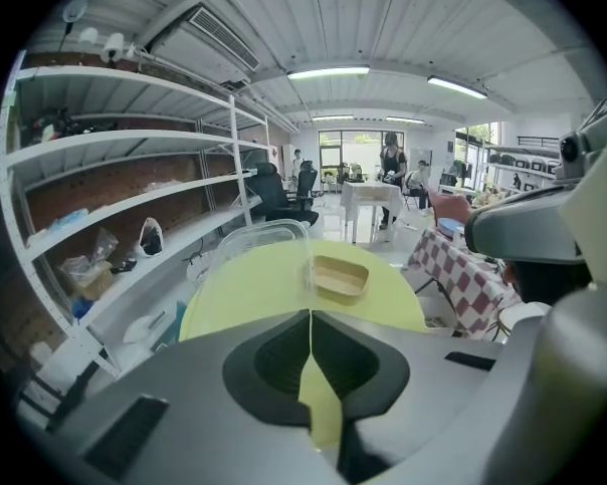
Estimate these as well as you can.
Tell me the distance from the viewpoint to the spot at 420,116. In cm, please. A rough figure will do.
327cm.
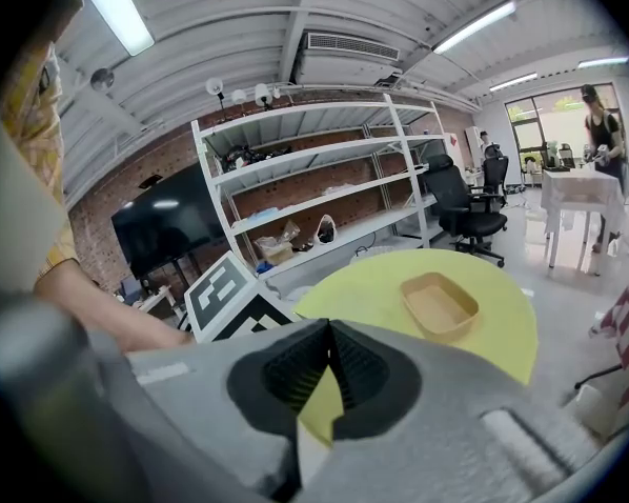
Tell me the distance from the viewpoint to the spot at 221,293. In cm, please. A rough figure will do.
12cm.
